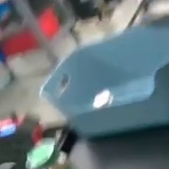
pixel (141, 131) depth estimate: 53.4 cm.
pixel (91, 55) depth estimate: 68.0 cm.
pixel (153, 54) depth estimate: 62.4 cm.
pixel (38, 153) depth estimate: 43.3 cm.
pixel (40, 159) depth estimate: 42.0 cm.
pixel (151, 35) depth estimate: 60.5 cm.
